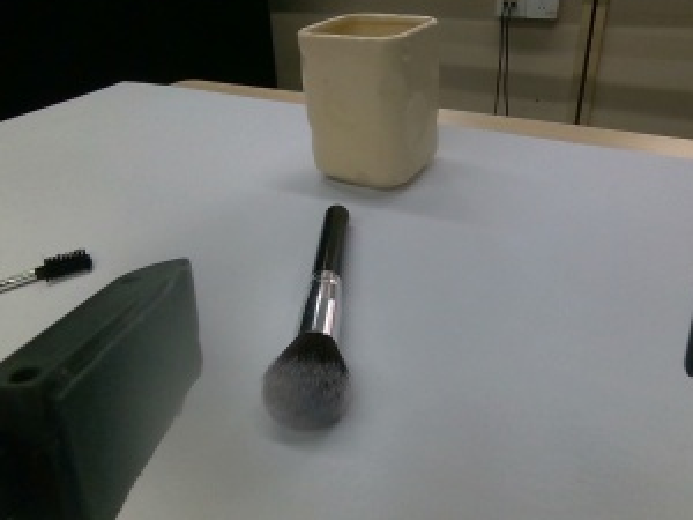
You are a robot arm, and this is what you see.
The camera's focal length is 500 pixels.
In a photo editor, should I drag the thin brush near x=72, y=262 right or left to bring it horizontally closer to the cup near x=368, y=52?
right

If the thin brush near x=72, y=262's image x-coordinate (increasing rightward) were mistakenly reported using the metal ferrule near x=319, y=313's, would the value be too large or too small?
too large

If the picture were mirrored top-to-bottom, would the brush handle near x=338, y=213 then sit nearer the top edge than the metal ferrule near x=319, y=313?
no

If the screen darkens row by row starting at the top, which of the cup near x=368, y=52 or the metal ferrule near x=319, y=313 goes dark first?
the cup

